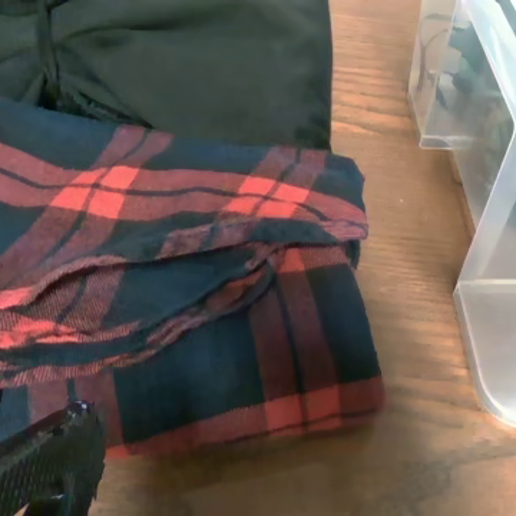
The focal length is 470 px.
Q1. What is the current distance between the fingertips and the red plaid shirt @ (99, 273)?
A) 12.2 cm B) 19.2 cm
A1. A

